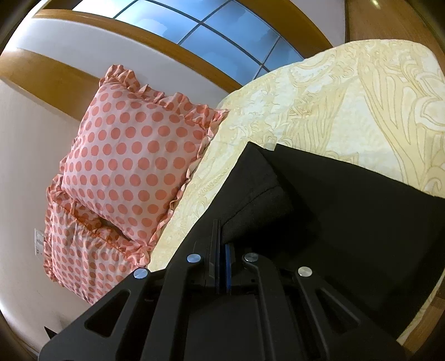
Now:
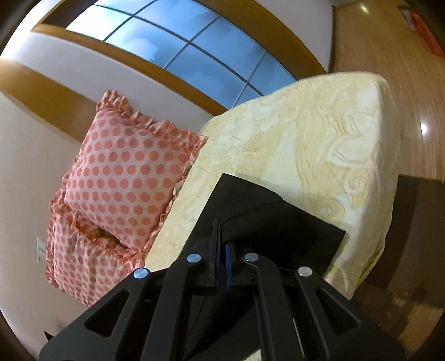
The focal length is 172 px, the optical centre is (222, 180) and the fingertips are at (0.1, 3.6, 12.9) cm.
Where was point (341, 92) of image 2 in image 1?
[403, 55]
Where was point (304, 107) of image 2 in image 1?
[363, 66]
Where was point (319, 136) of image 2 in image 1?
[396, 95]
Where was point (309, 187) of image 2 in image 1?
[406, 153]
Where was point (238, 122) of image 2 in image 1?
[271, 89]
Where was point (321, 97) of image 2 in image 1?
[381, 58]
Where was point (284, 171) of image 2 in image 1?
[362, 133]
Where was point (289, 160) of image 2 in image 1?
[366, 120]
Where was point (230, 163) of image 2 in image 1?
[269, 131]
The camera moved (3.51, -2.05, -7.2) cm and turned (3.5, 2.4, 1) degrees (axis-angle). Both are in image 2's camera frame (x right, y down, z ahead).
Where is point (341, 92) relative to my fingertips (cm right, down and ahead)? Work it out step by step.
Same point in image 1: (403, 55)
Lens distortion: too large to triangulate
Depth ≈ 13.6 cm
Right of the camera ≈ 13.1 cm
Down from the camera ≈ -9.8 cm
Offset = (right, down, depth) - fingertips = (13.1, -9.8, 13.6) - (0.1, 3.6, 12.9) = (13.0, -13.4, 0.7) cm
Between the fingers? no
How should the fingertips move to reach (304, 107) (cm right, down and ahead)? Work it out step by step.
Same point in image 1: (363, 66)
Lens distortion: too large to triangulate
Depth ≈ 18.0 cm
Right of the camera ≈ 10.1 cm
Down from the camera ≈ -9.1 cm
Offset = (right, down, depth) - fingertips = (10.1, -9.1, 18.0) - (0.1, 3.6, 12.9) = (10.0, -12.7, 5.1) cm
Between the fingers? no
